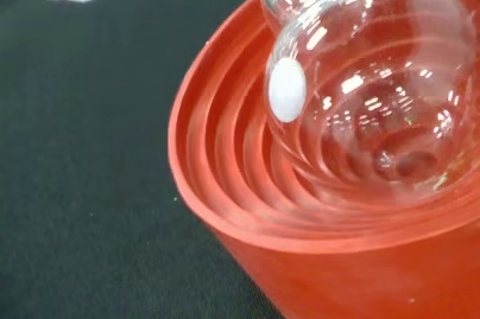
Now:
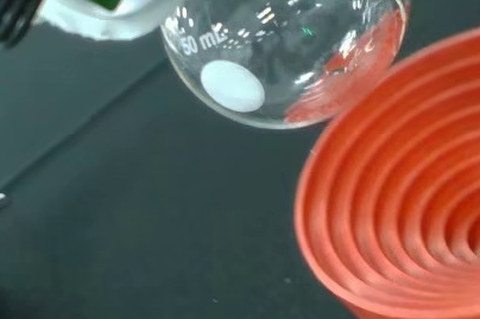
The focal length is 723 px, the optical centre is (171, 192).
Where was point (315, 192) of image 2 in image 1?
[202, 90]
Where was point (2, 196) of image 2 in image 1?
out of view
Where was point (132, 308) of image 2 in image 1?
[0, 216]
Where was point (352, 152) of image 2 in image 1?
[254, 47]
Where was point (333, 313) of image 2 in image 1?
[214, 242]
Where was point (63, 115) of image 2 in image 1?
out of view
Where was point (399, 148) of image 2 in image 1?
hidden
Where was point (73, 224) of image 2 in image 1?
out of view
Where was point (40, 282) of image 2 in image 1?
out of view
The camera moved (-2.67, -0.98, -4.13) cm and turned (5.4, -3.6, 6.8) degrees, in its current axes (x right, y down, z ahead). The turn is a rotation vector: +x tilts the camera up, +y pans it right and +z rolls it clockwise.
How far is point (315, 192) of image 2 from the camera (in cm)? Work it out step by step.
In image 1: (202, 90)
Lens distortion: small
With the camera's turn undone = (202, 90) rotated by (-5.4, 3.6, -6.8) degrees = (239, 153)
Shift in x = 239 − 315 = -76 px
Pixels from centre = 239 − 171 = 68 px
Depth = (focal length × move right − pixels from centre × move ahead) / shift = (723 × (-2.67) − 68 × (-4.13)) / (-76) = (-1930.41 − (-280.84)) / (-76) = -1649.57 / (-76) = 21.7 cm
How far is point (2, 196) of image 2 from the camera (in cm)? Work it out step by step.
In image 1: out of view, so can't triangulate
Depth by eye ≈ 45.4 cm
